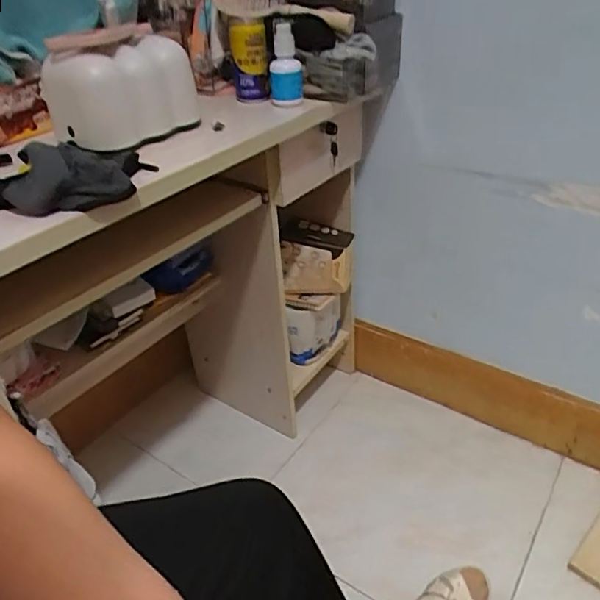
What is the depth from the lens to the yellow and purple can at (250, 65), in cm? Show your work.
Edge pixels: (245, 20), (253, 101)
Actual size parallel to the image plane ≈ 12.8 cm
Size in pixels = √((253 - 245)² + (101 - 20)²) = 81 px
Focal length ≈ 530 px
Depth = focal length × actual size / size in pixels = 530 × 12.8 / 81 = 83.8 cm
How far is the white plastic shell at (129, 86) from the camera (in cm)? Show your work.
Edge pixels: (48, 110), (193, 80)
Actual size parallel to the image plane ≈ 20.3 cm
Size in pixels = √((193 - 48)² + (110 - 80)²) = 148 px
Depth = focal length × actual size / size in pixels = 530 × 20.3 / 148 = 72.7 cm
